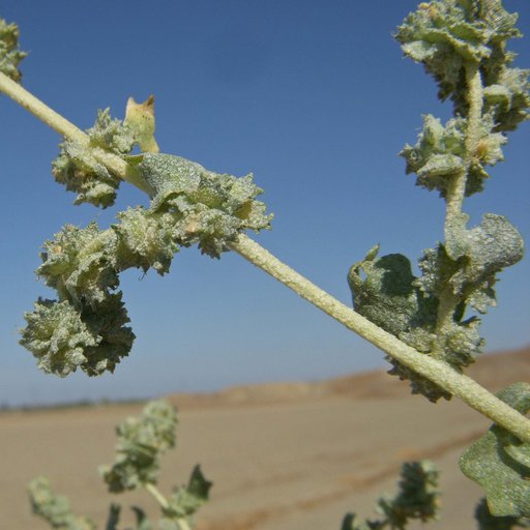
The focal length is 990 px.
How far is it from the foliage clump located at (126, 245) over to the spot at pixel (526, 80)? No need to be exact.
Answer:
6cm.
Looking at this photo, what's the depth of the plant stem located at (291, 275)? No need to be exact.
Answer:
13cm.
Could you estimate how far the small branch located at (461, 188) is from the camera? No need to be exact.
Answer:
14cm.
